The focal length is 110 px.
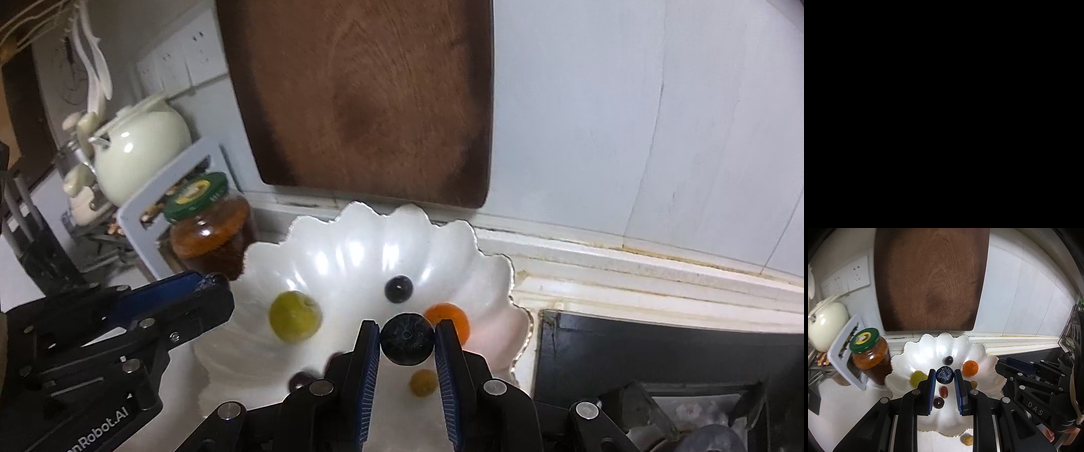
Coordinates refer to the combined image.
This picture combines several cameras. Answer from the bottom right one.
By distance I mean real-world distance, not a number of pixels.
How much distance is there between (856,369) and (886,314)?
0.569ft

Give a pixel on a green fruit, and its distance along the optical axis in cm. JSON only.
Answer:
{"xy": [918, 378], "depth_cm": 23.3}

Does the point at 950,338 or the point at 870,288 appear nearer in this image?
the point at 870,288

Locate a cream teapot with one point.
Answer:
[827,324]

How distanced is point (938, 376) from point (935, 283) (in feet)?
0.660

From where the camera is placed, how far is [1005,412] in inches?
1.99

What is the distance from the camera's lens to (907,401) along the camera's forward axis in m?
0.066

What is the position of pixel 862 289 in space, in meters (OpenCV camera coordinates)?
(-0.236, -0.159, 0.205)

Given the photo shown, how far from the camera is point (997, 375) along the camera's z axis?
0.243 metres

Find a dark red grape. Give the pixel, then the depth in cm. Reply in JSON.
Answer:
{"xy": [938, 403], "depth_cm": 21.2}

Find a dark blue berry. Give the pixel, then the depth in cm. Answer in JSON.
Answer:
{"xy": [944, 375], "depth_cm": 11.7}

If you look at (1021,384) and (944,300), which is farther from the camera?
(944,300)

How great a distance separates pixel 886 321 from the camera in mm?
262

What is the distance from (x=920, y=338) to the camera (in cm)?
34.9

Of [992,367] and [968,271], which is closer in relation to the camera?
[968,271]

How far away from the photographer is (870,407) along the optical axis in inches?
7.78

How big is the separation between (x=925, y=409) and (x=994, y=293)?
32.8cm

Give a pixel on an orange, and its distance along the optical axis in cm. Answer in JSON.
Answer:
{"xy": [970, 368], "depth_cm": 27.7}

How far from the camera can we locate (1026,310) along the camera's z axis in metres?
0.311

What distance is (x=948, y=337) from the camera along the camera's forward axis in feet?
1.106

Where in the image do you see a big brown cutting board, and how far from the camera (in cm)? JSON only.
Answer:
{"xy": [930, 279], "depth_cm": 20.6}

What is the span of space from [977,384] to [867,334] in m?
0.301

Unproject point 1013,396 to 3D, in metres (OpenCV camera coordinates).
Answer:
(0.205, 0.155, 0.241)
